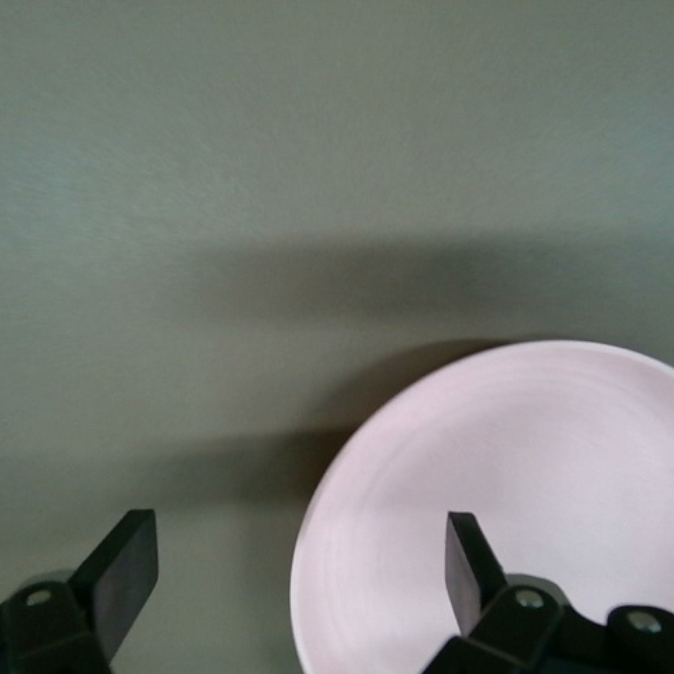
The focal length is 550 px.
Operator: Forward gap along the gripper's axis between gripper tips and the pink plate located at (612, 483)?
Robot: 6.9 centimetres
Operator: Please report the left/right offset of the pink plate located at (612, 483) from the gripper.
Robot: 13.0 centimetres to the right
